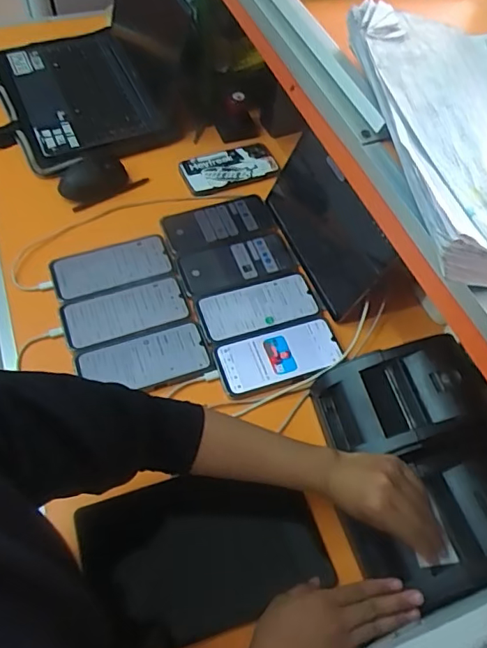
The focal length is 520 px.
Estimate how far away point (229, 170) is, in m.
0.884
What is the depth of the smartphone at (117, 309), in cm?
71.9
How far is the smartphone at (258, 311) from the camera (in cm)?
73.6
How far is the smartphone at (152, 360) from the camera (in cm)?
67.7
